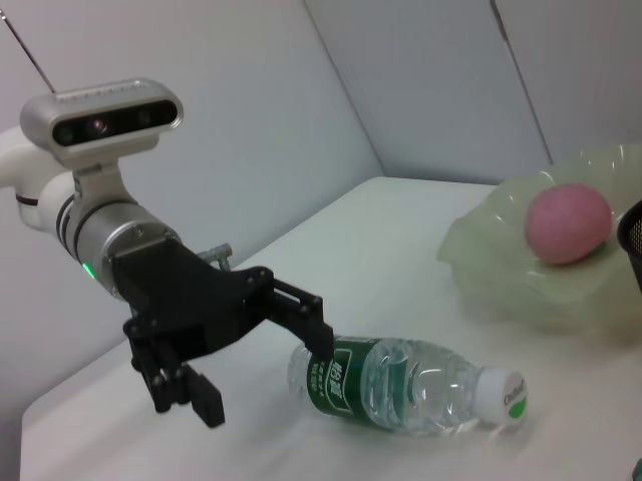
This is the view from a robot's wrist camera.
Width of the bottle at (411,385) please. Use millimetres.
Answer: Around 60 mm, I'd say.
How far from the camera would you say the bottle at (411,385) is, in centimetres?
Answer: Roughly 38.4 cm from the viewpoint.
